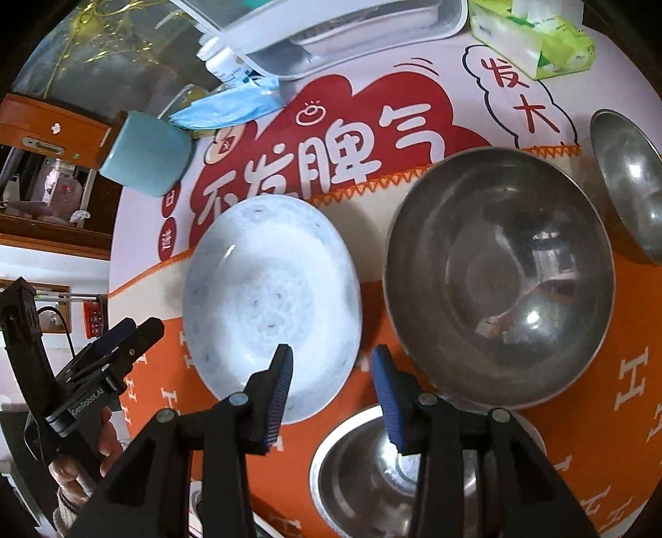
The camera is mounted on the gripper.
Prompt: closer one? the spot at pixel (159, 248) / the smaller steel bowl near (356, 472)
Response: The smaller steel bowl near (356, 472)

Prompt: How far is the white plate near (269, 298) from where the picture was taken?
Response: 20.5 cm

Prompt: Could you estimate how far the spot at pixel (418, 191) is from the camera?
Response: 10.4 cm

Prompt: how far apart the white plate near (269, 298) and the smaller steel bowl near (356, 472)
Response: 15.5 cm

